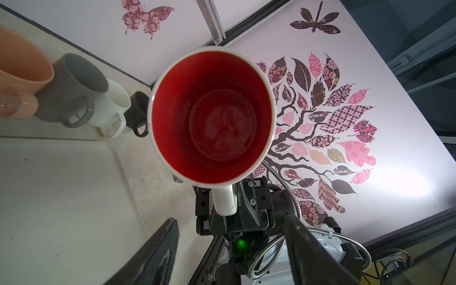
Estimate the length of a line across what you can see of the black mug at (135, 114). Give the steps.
Physical span ≈ 11.8 cm
Edges: (135, 134), (137, 91)
Span in the image = sqrt((137 - 135)^2 + (134 - 91)^2) = 43 px
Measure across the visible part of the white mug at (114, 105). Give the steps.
Physical span ≈ 11.0 cm
Edges: (100, 128), (124, 90)
Span in the image = sqrt((124 - 100)^2 + (128 - 90)^2) = 45 px
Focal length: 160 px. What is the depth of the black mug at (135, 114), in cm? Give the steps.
Depth = focal length * physical span / span in the image = 160 * 11.8 / 43 = 43.9 cm
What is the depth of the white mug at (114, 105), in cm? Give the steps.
Depth = focal length * physical span / span in the image = 160 * 11.0 / 45 = 39.1 cm
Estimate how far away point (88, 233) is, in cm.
28.7
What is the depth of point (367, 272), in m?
0.56
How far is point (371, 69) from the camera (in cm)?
65.8
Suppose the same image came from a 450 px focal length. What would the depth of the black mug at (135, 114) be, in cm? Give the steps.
Depth = focal length * physical span / span in the image = 450 * 11.8 / 43 = 123.5 cm
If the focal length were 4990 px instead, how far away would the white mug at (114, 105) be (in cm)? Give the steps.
Depth = focal length * physical span / span in the image = 4990 * 11.0 / 45 = 1219.8 cm
